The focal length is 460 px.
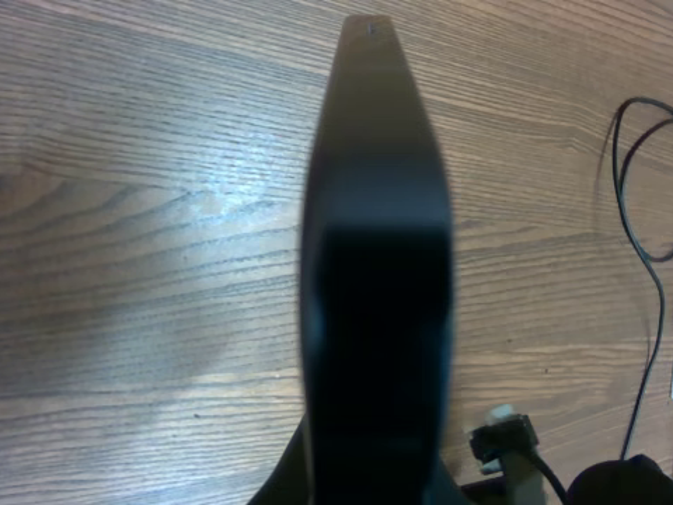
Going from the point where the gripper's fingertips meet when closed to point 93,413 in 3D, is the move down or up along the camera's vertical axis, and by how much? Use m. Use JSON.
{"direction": "down", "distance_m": 0.062}

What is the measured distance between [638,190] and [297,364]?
427mm

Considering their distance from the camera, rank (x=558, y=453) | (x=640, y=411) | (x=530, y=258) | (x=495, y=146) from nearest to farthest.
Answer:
(x=495, y=146), (x=530, y=258), (x=558, y=453), (x=640, y=411)

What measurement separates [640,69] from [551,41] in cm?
14.2

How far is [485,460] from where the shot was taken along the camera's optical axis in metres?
0.312

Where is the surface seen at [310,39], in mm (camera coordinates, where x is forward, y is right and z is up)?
(317, -17, 147)

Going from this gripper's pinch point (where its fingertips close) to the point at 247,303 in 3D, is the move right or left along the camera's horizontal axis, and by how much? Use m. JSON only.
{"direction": "left", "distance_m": 0.066}

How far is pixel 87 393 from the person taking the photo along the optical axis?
0.921 feet

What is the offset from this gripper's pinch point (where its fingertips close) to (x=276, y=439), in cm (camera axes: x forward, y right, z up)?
(23.8, -4.9, -10.1)

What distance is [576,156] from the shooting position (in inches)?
17.24

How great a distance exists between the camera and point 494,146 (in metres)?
0.393

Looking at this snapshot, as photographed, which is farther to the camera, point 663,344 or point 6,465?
point 663,344

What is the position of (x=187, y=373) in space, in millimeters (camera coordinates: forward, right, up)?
(303, -96, -79)

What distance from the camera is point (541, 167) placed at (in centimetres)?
41.9

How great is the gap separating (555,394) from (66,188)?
463mm

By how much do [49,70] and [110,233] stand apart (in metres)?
0.093

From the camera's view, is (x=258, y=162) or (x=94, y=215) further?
(x=258, y=162)

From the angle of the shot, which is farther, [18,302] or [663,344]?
[663,344]

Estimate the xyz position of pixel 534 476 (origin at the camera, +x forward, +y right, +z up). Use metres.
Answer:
(0.322, 0.146, -0.165)

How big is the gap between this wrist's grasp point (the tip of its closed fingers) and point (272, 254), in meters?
0.232

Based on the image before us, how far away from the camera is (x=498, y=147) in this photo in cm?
39.5

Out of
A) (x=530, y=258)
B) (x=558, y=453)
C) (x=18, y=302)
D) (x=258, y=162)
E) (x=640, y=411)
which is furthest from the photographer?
(x=640, y=411)

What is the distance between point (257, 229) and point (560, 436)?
392 millimetres

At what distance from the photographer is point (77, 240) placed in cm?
27.2

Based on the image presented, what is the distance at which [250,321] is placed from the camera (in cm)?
31.7

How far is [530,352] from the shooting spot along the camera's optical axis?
43.4cm
